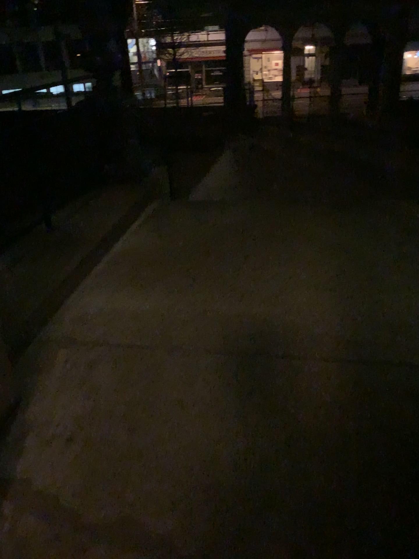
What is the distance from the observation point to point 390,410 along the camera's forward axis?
6.41ft

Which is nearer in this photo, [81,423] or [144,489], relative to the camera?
[144,489]

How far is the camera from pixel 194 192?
4.86 m

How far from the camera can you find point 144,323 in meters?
2.68

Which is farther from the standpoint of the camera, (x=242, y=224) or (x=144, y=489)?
(x=242, y=224)

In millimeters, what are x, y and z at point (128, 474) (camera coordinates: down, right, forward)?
(755, -301, 1752)

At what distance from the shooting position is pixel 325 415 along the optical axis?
6.41 ft

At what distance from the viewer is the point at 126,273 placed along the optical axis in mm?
3240

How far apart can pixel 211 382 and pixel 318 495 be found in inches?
28.6

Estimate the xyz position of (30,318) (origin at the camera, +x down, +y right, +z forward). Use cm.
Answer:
(25, -97, 254)

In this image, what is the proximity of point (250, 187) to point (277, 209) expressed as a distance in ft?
2.56

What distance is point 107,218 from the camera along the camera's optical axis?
3832mm

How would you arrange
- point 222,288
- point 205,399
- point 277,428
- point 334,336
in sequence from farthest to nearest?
point 222,288, point 334,336, point 205,399, point 277,428

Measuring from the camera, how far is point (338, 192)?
4.65 meters

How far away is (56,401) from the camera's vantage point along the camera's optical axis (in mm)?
2127

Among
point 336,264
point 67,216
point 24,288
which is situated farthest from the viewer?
point 67,216

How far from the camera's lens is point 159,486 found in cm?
170

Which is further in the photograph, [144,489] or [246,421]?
[246,421]

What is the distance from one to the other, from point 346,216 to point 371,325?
1.70m

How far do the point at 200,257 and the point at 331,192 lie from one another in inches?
76.3

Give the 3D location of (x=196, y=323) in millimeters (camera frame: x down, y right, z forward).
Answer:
(284, -69, 2650)

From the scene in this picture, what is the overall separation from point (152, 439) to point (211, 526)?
1.49ft

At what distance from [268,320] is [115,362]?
87 centimetres
